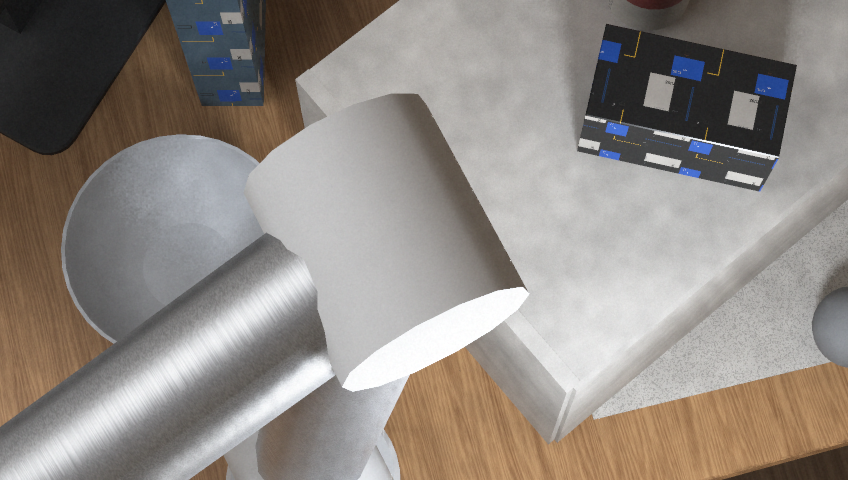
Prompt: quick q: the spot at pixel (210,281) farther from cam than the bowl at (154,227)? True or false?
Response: False.

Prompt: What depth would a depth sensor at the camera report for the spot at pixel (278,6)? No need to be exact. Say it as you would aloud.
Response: One hundred sixty-four centimetres.

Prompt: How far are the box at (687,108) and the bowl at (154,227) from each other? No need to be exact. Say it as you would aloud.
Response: Fifty centimetres.

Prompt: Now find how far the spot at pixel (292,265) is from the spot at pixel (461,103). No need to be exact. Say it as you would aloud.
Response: Forty-eight centimetres.

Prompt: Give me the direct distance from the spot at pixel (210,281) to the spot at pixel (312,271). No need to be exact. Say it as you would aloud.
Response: Six centimetres.

